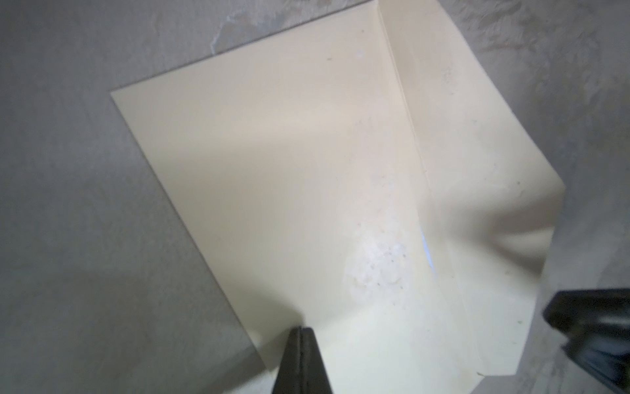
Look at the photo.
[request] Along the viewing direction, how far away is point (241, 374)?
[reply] 9 cm
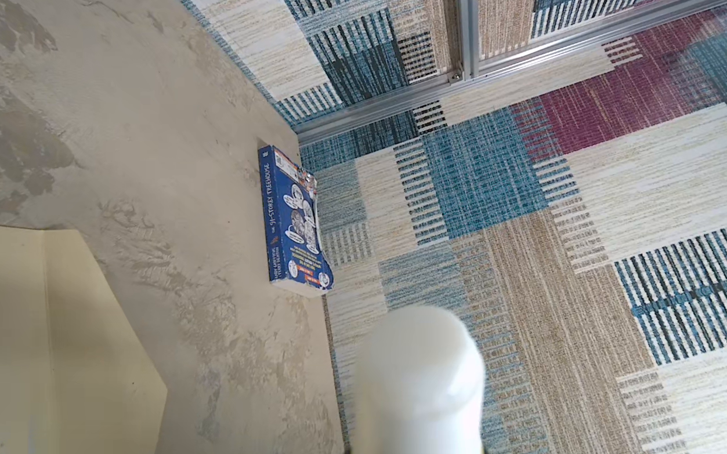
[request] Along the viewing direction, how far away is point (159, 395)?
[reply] 33 cm
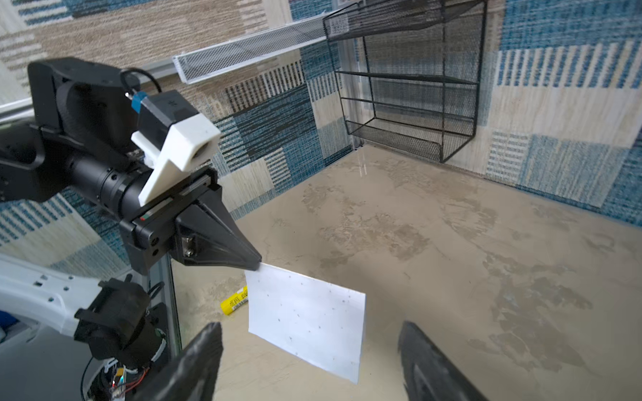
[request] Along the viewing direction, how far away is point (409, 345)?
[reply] 9 cm
